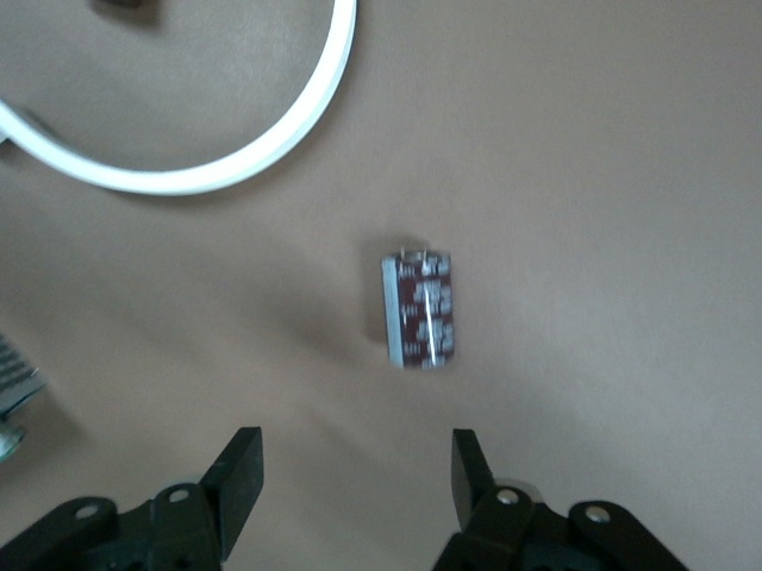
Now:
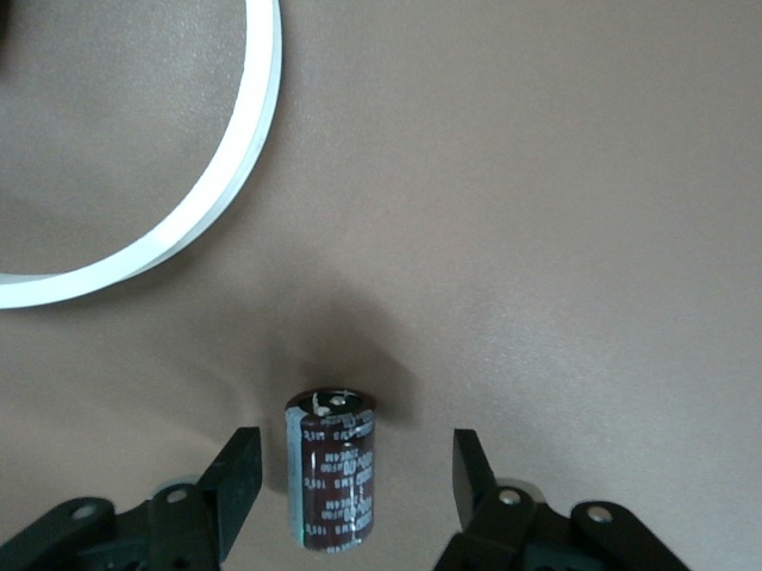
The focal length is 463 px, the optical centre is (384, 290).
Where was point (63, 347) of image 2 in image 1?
[210, 232]
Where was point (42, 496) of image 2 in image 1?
[202, 349]
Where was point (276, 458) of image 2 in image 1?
[373, 313]
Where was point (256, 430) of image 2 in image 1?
on the gripper
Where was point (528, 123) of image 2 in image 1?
[555, 20]
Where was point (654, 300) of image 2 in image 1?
[677, 162]
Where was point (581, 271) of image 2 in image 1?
[610, 142]
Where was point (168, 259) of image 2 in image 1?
[282, 157]
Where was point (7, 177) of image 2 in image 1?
[165, 104]
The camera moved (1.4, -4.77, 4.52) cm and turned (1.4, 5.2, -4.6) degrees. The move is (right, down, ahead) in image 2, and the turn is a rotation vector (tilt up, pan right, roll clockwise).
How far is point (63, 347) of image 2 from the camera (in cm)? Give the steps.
In image 1: (210, 232)
Lens distortion: small
Corrected for the turn = (210, 232) rotated by (-1.4, -5.2, 4.6) degrees = (166, 225)
Parallax in y = 225 - 347 = -122 px
Pixels from centre = 225 - 290 = -65 px
Depth = (focal length * move down - pixels from centre * move ahead) / parallax = (463 * (-4.77) - (-65) * 4.52) / (-122) = (-2208.51 - (-293.8)) / (-122) = -1914.71 / (-122) = 15.7 cm
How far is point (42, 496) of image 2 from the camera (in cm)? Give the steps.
In image 1: (202, 349)
Lens distortion: small
Corrected for the turn = (202, 349) rotated by (-1.4, -5.2, 4.6) degrees = (146, 346)
Parallax in y = 346 - 496 = -150 px
Pixels from centre = 346 - 290 = 56 px
Depth = (focal length * move down - pixels from centre * move ahead) / parallax = (463 * (-4.77) - 56 * 4.52) / (-150) = (-2208.51 - 253.12) / (-150) = -2461.63 / (-150) = 16.4 cm
